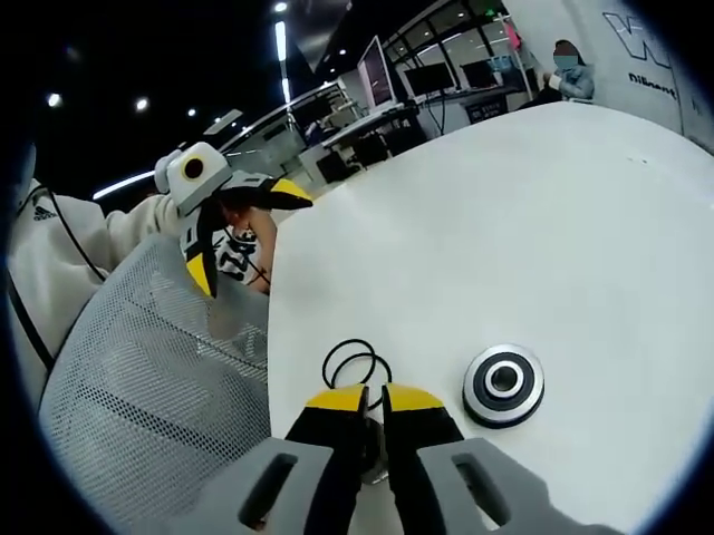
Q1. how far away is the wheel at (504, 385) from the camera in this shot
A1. 0.089 meters.

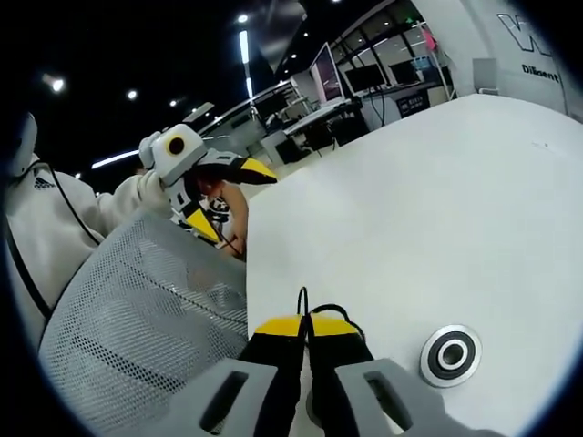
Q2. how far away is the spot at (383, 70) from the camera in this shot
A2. 2.683 meters.

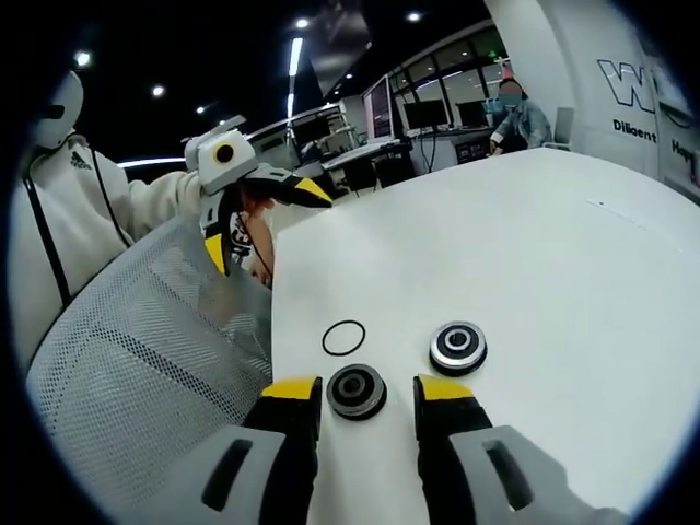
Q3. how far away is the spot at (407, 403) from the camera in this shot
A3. 0.142 meters.

